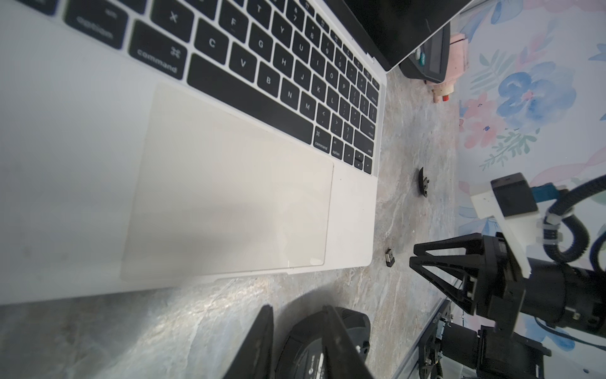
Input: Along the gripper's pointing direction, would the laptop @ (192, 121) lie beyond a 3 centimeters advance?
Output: Yes.
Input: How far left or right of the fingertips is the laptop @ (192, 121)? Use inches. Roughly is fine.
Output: Left: 2 inches.
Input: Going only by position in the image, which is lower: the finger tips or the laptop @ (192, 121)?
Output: The finger tips.
